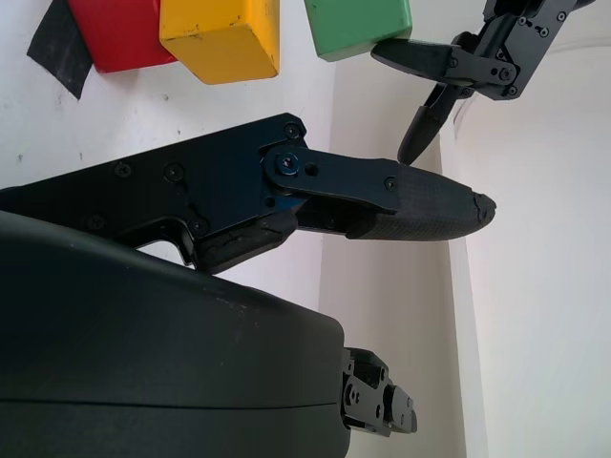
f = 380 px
Comparing the point at (358,117) and the point at (302,114), the smaller distance from the camera belongs to the point at (302,114).
Looking at the point at (517,105) and the point at (555,240), the camera sits closer to the point at (555,240).
The Euclidean distance from the point at (555,240) to the point at (355,184) measures 89 cm.
The point at (455,441) lies at roughly 65 cm from the camera.
